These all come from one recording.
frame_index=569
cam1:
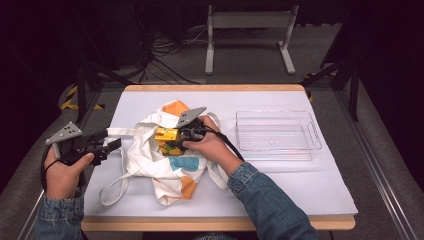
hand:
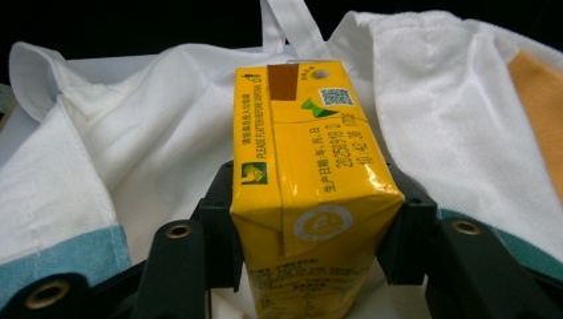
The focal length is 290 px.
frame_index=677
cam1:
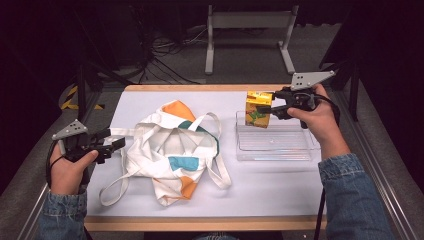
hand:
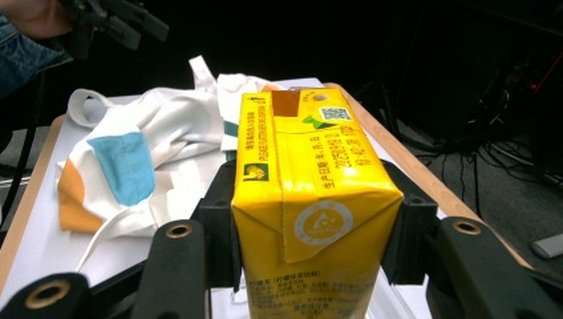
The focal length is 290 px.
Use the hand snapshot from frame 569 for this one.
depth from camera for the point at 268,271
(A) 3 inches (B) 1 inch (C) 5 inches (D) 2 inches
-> A
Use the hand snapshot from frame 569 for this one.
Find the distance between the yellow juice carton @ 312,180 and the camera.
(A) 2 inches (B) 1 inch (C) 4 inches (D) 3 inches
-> D
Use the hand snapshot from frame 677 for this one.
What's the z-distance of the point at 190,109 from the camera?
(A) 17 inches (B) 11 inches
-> A
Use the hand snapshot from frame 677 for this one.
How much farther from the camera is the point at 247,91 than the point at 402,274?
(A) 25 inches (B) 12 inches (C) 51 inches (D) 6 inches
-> B
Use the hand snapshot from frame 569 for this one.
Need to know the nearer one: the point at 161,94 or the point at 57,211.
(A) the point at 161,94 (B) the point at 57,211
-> B
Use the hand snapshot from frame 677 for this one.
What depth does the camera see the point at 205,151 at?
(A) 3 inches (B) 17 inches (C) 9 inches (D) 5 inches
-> B
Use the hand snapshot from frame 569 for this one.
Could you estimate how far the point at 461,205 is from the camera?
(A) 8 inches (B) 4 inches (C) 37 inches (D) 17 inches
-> B
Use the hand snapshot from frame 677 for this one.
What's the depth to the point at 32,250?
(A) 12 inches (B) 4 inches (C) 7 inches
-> A
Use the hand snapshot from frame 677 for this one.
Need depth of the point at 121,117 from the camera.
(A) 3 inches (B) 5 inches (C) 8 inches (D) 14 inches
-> D
